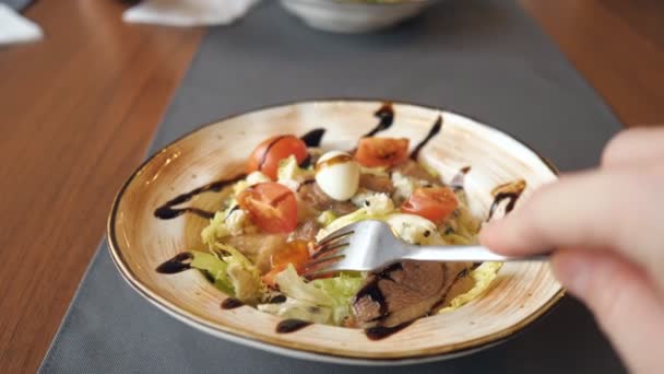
From the lens, the slice of meat at pixel 404,292 is about 47 centimeters away.
Looking through the camera, the silver fork is about 47 centimeters away.
The additional distance from the camera to the red cherry tomato at pixel 275,153, beyond pixel 567,255, is 21 centimeters.
As the crow flies, the slice of meat at pixel 404,292 to the red cherry tomato at pixel 275,153 is 15 centimeters.
Between pixel 383,301 and pixel 298,205, the nearer to the camera turns out to be pixel 383,301.
Taking depth into account, the silver fork at pixel 387,250 and pixel 284,287 are 6 centimeters apart.
The estimated depth of pixel 284,287 from the camera is 48 centimeters.
